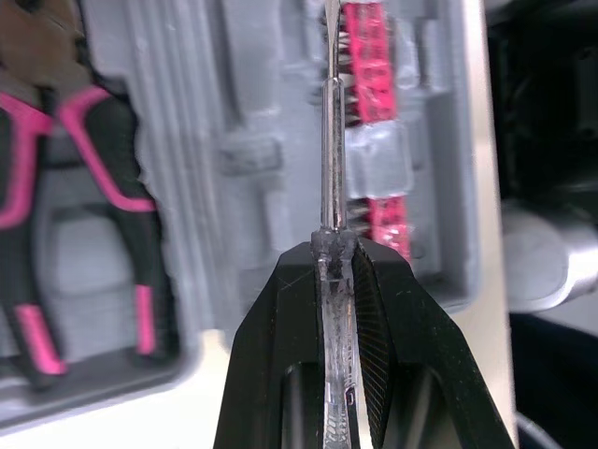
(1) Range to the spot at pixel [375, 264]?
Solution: Around 7.8 centimetres.
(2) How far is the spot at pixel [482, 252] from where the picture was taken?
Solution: Roughly 19.3 centimetres from the viewpoint.
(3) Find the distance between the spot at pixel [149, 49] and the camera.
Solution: Its depth is about 12.5 centimetres.
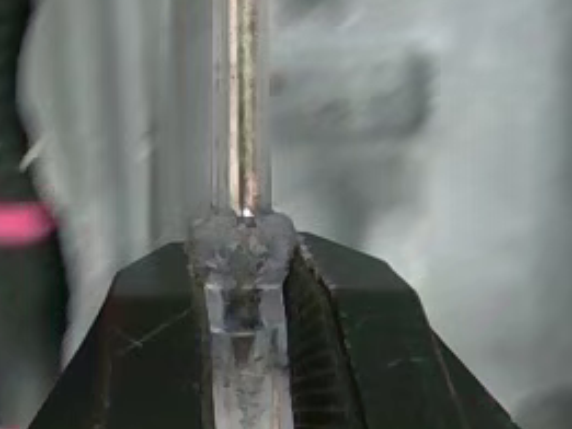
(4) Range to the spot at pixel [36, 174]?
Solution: Around 10.5 centimetres.
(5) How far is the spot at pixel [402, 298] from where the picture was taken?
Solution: Roughly 8.2 centimetres from the viewpoint.
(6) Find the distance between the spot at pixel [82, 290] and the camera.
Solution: Its depth is about 10.9 centimetres.
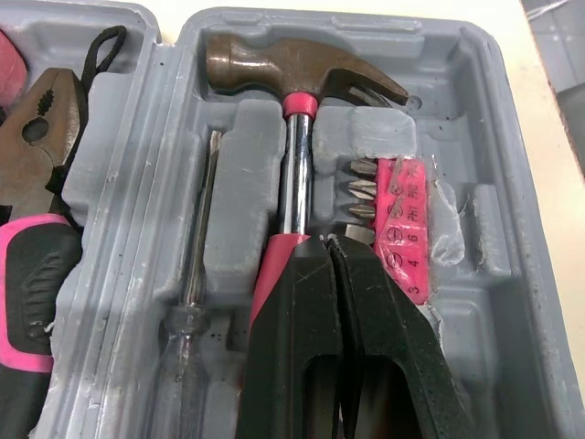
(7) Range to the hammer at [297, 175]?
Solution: Around 11.5 centimetres.
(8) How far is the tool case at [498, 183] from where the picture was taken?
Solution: Roughly 11.6 centimetres from the viewpoint.
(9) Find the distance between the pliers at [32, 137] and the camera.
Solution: Its depth is about 11.5 centimetres.
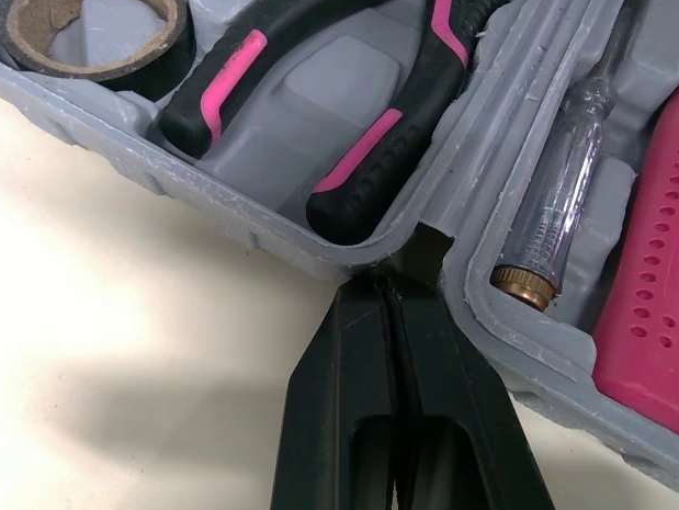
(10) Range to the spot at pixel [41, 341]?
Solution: Around 8.6 centimetres.
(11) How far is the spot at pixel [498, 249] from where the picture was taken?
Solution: Roughly 8.3 centimetres from the viewpoint.
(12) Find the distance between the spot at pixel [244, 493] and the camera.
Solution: Its depth is about 8.0 centimetres.
